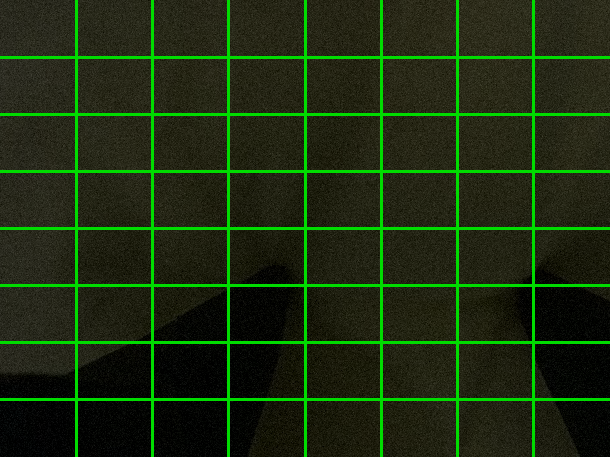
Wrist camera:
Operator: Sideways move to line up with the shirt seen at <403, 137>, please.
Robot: 2 mm to the left
